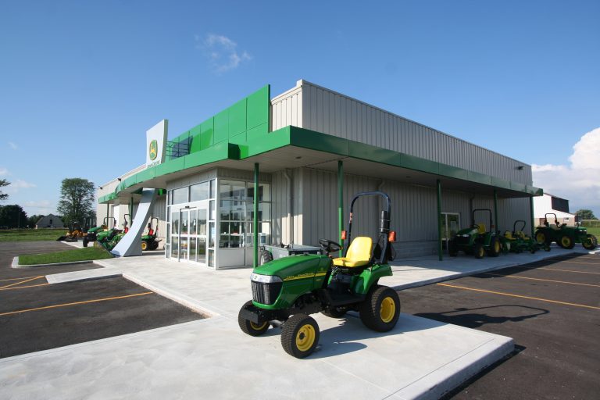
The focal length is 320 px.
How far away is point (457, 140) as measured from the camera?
16281mm

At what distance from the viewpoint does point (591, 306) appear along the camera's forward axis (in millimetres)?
5992

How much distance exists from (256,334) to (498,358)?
2855 mm

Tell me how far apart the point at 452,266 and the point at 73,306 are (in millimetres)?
10602

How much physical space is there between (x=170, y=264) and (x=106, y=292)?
4214mm

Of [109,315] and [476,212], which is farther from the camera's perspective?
[476,212]

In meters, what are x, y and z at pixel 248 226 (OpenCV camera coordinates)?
(-1.77, 0.92, 10.90)

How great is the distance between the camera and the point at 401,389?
278 centimetres

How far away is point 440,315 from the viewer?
5.40 m

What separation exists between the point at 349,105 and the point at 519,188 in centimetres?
1173

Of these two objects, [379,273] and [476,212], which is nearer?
[379,273]

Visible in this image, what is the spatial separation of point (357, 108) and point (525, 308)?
773 centimetres

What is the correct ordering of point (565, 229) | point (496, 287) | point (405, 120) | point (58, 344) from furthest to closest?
1. point (565, 229)
2. point (405, 120)
3. point (496, 287)
4. point (58, 344)

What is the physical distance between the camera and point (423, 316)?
530cm

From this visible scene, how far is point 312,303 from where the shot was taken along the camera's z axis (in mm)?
4016

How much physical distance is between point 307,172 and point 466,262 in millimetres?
7076

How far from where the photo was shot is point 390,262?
11.8 meters

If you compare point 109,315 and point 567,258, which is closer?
point 109,315

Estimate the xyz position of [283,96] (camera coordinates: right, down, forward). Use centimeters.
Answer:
(-50, -322, 998)

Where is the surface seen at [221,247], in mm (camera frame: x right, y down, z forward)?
(-2523, 1519, 10289)

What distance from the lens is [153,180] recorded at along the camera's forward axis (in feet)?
44.5

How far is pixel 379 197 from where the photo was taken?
12578 millimetres

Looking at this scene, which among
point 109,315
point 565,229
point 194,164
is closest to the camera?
point 109,315
